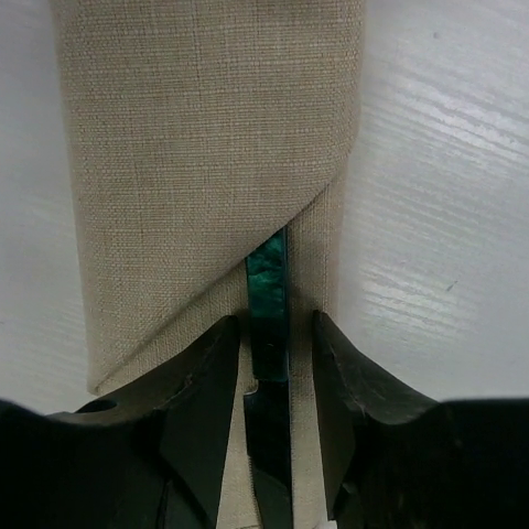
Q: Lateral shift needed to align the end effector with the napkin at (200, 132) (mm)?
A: left by 20
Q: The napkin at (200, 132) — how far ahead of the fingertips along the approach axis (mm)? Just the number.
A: 28
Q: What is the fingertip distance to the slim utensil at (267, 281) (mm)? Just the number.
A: 17
